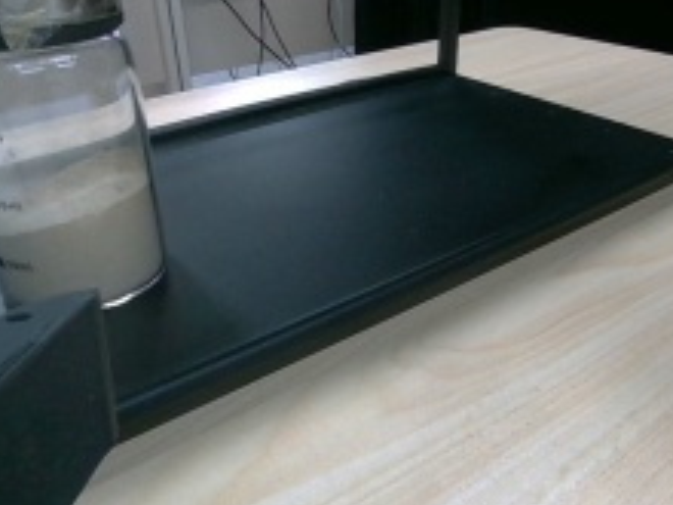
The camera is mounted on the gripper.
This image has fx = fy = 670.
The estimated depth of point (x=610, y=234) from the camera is 287 millimetres.
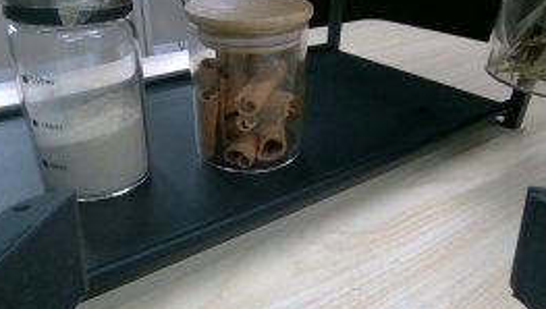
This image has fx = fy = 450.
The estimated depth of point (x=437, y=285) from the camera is 198 millimetres.
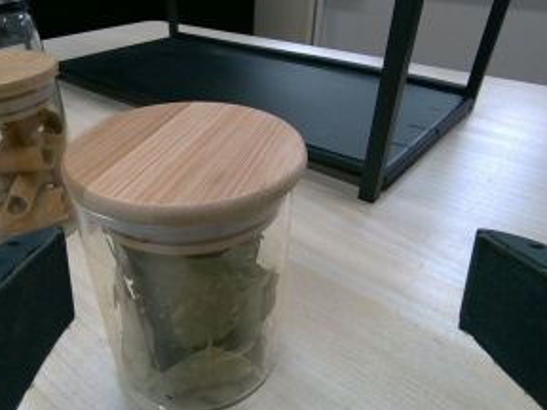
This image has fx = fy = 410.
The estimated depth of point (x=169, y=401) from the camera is 127 millimetres.
